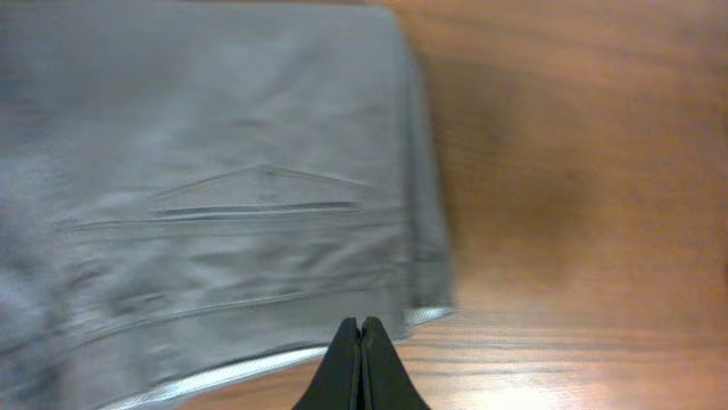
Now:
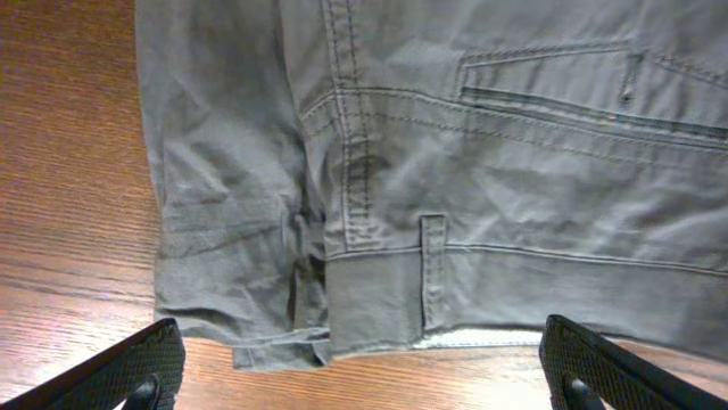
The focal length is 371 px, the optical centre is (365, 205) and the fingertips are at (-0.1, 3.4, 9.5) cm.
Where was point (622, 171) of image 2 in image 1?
[284, 239]
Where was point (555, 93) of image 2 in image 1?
[222, 203]
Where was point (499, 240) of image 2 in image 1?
[210, 303]
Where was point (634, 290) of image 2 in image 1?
[311, 313]
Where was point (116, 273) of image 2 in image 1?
out of view
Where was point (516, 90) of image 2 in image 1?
[194, 206]
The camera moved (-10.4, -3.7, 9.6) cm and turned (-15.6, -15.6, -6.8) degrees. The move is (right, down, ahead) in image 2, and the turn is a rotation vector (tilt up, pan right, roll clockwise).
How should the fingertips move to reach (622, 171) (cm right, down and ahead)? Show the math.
Same point in image 1: (284, 239)
Lens distortion: small
Without the rotation = (284, 239) rotated by (15.6, 15.6, 6.8) degrees = (389, 133)
Disparity in x = 389 - 622 = -233 px
Pixels from centre = 389 - 365 = 24 px
Depth = (focal length · move right - pixels from centre · move ahead) / disparity = (371 · (-10.4) - 24 · 9.6) / (-233) = (-3858.4 - 230.4) / (-233) = -4088.8 / (-233) = 17.5 cm
Right of the camera ≈ 12.3 cm
Down from the camera ≈ -1.7 cm
From the fingertips = (right, down, depth) - fingertips = (12.3, -1.7, 17.5) - (-0.1, 3.4, 9.5) = (12.4, -5.1, 8.0) cm
Between the fingers? no
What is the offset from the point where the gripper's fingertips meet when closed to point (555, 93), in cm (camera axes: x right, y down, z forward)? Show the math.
Same point in image 1: (222, 203)
Lens distortion: small
Without the rotation = (222, 203) rotated by (15.6, 15.6, 6.8) degrees = (333, 91)
Disparity in x = 333 - 555 = -222 px
Pixels from centre = 333 - 365 = -32 px
Depth = (focal length · move right - pixels from centre · move ahead) / disparity = (371 · (-10.4) - (-32) · 9.6) / (-222) = (-3858.4 - (-307.2)) / (-222) = -3551.2 / (-222) = 16.0 cm
Right of the camera = (x - centre x) · depth / focal length = (555 - 365) · 16.0 / 371 = 8.2 cm
Down from the camera = (y - centre y) · depth / focal length = (93 - 205) · 16.0 / 371 = -4.8 cm
From the fingertips = (right, down, depth) - fingertips = (8.2, -4.8, 16.0) - (-0.1, 3.4, 9.5) = (8.3, -8.2, 6.5) cm
Between the fingers? no
